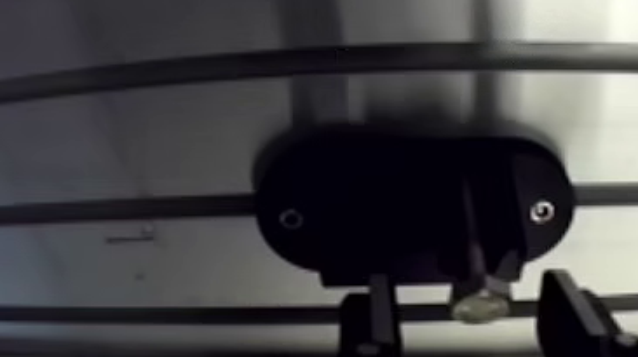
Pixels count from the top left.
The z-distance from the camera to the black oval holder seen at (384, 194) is 8.2 inches.
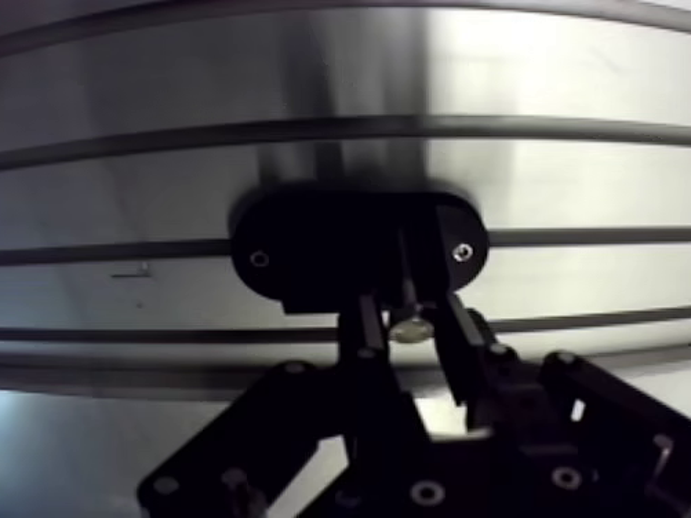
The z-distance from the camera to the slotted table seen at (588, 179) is 8.0 inches.
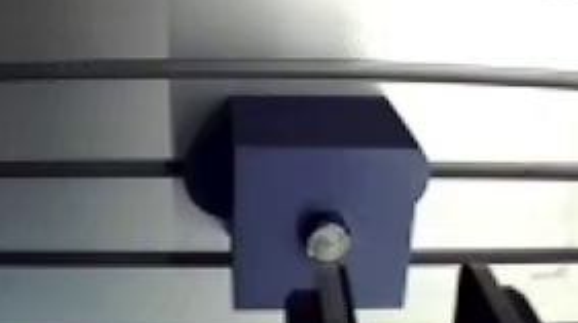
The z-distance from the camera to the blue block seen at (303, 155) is 12.2 inches.
